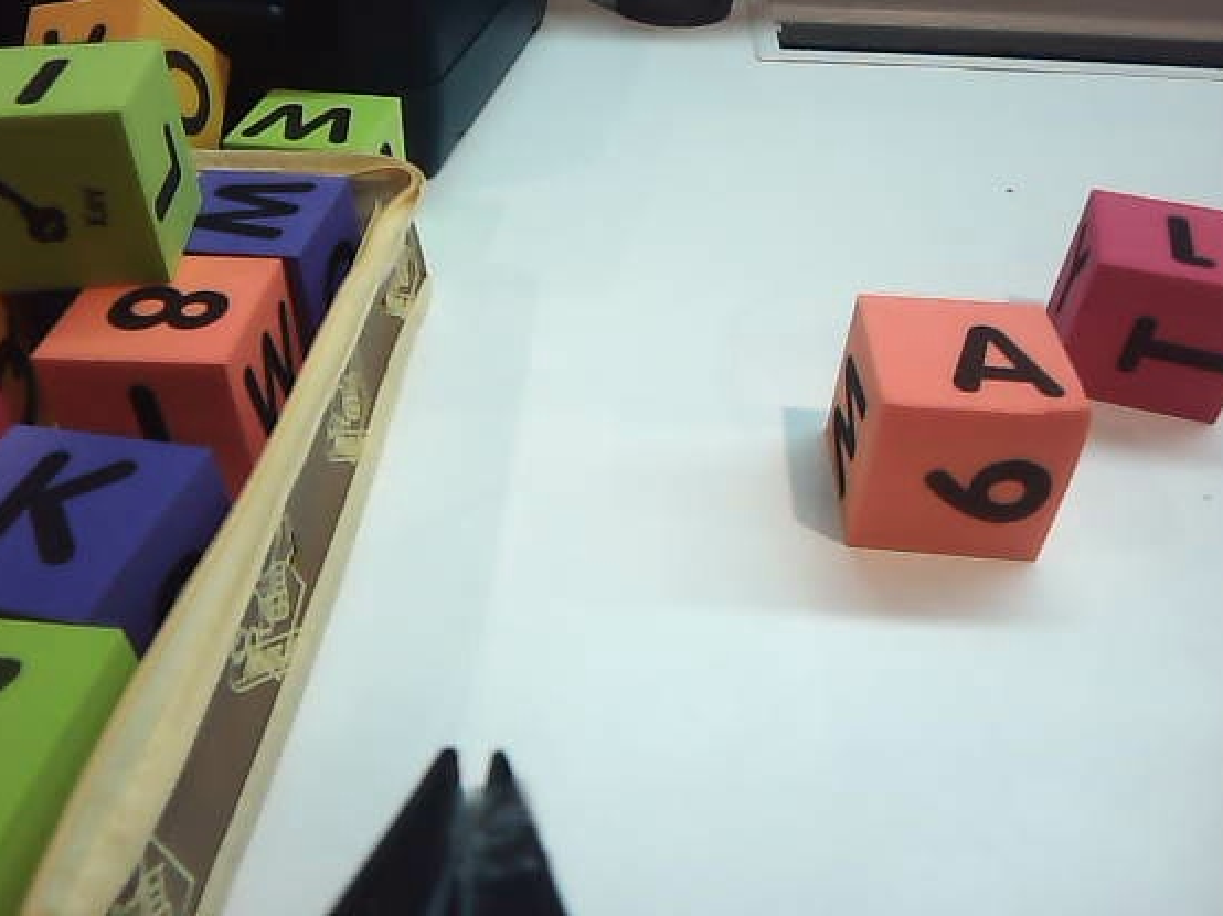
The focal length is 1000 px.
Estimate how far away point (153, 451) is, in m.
0.227
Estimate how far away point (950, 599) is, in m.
0.262
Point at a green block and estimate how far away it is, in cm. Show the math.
Pixel: (56, 142)
Opposite edges: (49, 47), (64, 287)
Size in pixels = √((64 − 49)² + (287 − 47)²) = 240 px
Real size ≈ 6.7 cm
Depth = focal length × real size ÷ size in pixels = 1000 × 6.7 ÷ 240 = 27.9 cm
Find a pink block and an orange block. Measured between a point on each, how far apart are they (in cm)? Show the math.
Pink block: pixel (1155, 288), depth ≈ 30.0 cm
Orange block: pixel (959, 418), depth ≈ 24.6 cm
Gap across the image ≈ 8.7 cm
Depth gap = 30.0 − 24.6 = 5.4 cm
Straight-line distance = √(gap across the image² + depth gap²) = √(8.7² + 5.4²) = 10.2 cm
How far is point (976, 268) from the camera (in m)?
0.394
